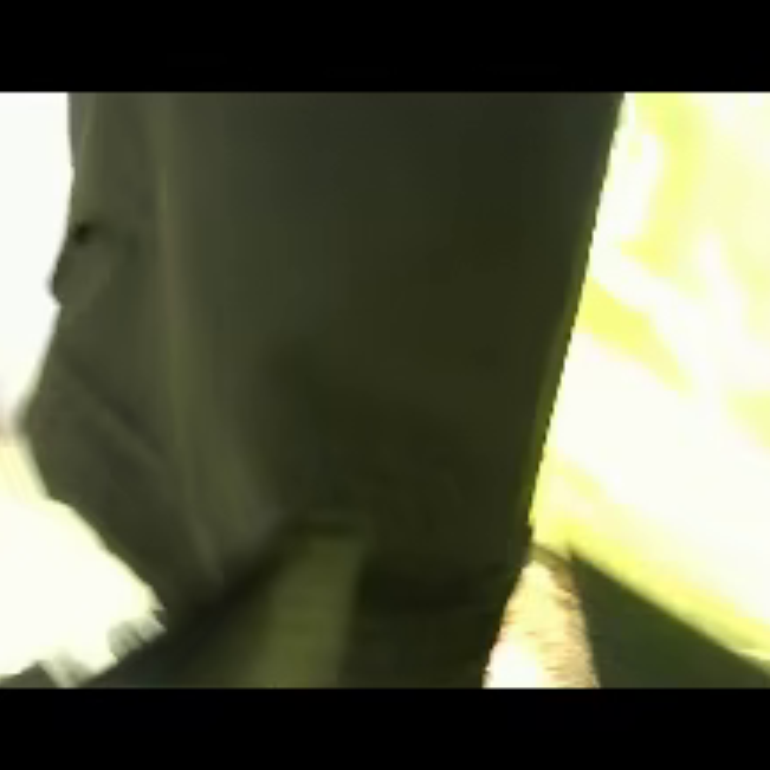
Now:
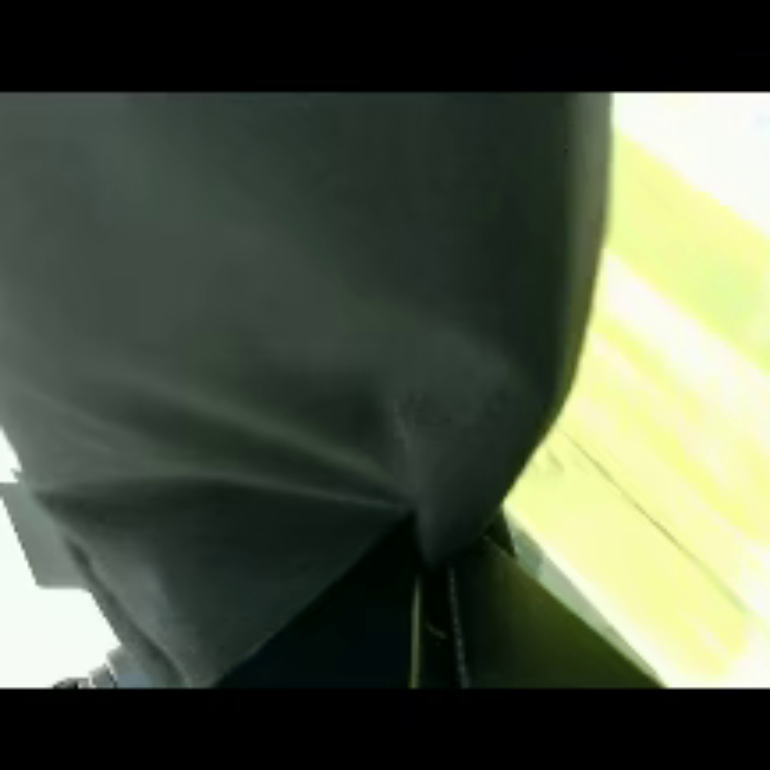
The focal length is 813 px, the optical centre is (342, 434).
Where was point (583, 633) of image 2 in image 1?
on the gripper
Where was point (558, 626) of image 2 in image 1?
on the gripper
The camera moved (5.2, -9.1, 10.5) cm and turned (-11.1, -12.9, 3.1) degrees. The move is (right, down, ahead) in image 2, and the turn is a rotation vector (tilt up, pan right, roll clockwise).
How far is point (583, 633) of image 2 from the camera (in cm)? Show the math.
In image 1: it moves with the camera, so can't triangulate
Depth ≈ 11.3 cm
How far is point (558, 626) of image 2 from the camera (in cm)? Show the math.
In image 1: it moves with the camera, so can't triangulate
Depth ≈ 11.7 cm
